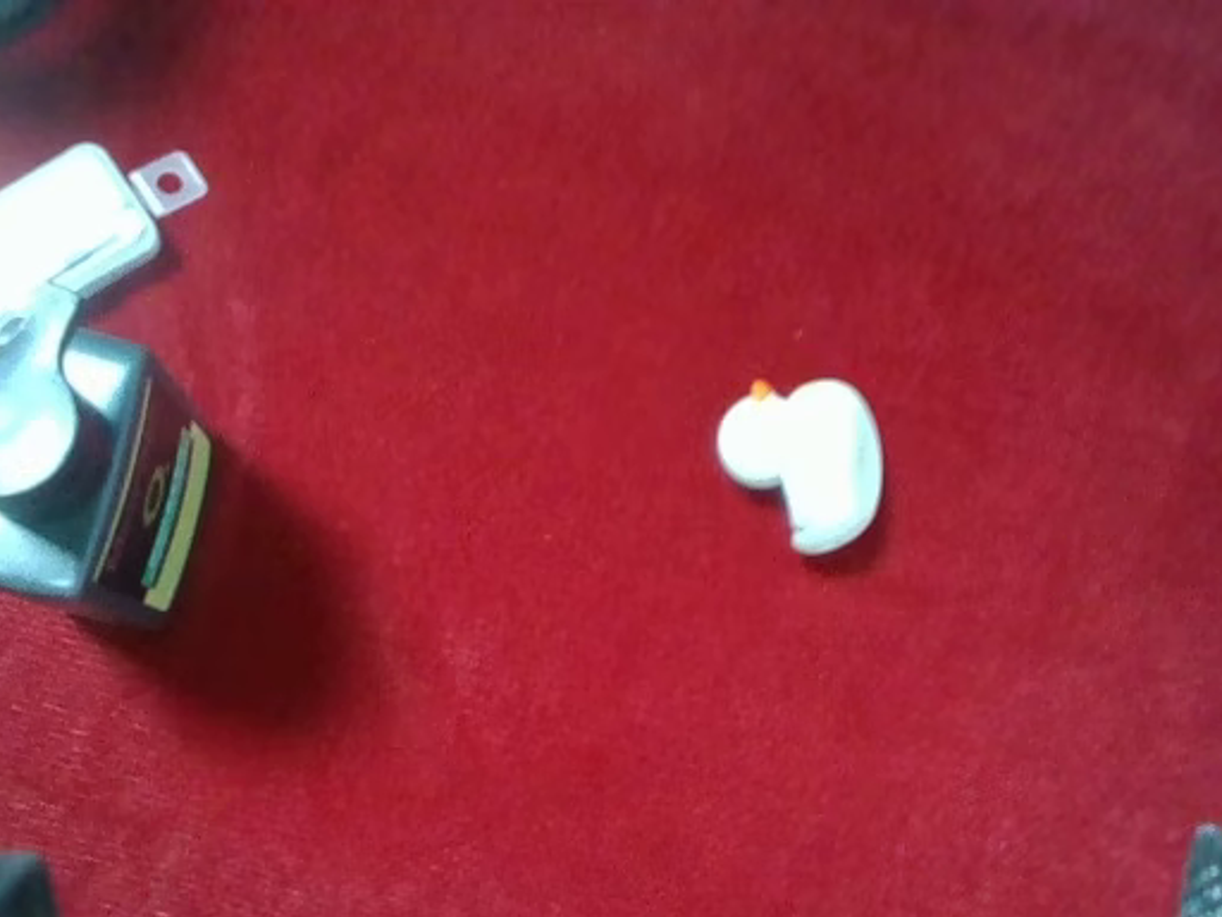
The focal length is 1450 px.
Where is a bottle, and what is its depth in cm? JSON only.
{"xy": [70, 452], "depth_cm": 30.6}
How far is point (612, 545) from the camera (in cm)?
45.1
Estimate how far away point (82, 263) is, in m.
0.435
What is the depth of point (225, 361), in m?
0.446
